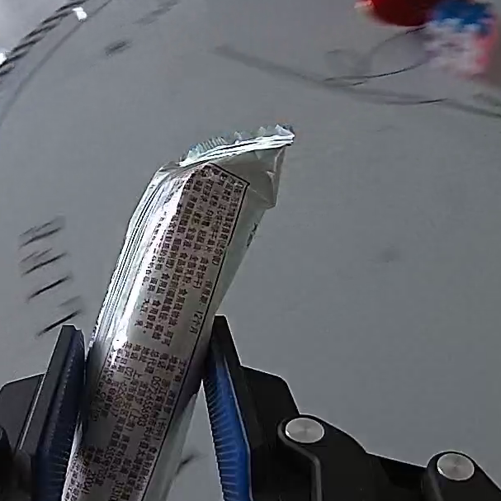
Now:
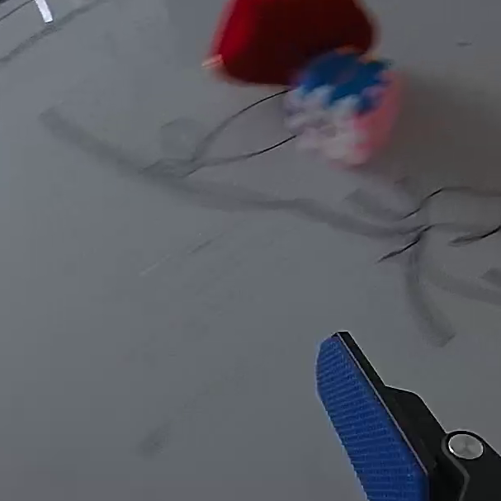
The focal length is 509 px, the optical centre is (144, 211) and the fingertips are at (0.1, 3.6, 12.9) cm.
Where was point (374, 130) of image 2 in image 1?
[487, 50]
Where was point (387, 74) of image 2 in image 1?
[491, 11]
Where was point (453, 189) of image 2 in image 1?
out of view
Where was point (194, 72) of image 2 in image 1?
[344, 15]
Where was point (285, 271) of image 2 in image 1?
[447, 141]
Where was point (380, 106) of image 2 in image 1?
[491, 33]
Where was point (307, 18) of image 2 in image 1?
out of view
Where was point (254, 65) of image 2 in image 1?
[399, 6]
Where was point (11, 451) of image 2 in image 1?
[278, 283]
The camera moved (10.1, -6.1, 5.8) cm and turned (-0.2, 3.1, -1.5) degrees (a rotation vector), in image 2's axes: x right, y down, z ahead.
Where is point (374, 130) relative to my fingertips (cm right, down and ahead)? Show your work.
Match in image 1: (487, 50)
Lens distortion: too large to triangulate
Estimated depth ≈ 20.5 cm
Right of the camera ≈ 10.1 cm
Down from the camera ≈ -3.5 cm
Offset = (right, down, depth) − fingertips = (10.1, -3.5, 20.5) − (0.1, 3.6, 12.9) = (10.0, -7.1, 7.6) cm
If I closed now, would that point be between the fingertips? no
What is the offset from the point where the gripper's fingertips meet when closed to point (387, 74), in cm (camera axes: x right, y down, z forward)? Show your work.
Match in image 1: (491, 11)
Lens distortion: too large to triangulate
Estimated depth ≈ 20.0 cm
Right of the camera ≈ 10.7 cm
Down from the camera ≈ -6.0 cm
Offset = (right, down, depth) − fingertips = (10.7, -6.0, 20.0) − (0.1, 3.6, 12.9) = (10.6, -9.6, 7.1) cm
If I closed now, would that point be between the fingertips? no
